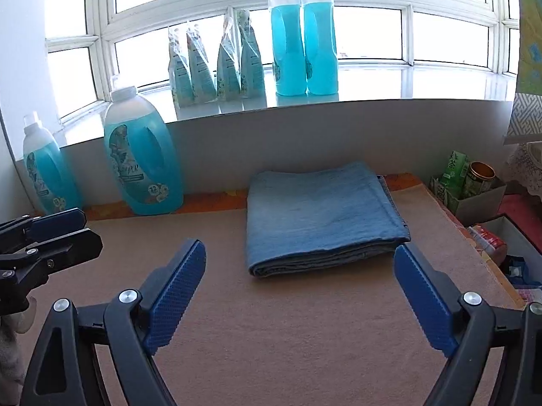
Estimate the towel at pixel (323, 219)'s real width, not how big it looks in the image. Measure in cm. Digits only. -> 25.2
Give me the range from the camera to the towel at pixel (323, 219). Measure in cm. Digits only. -> 42.8
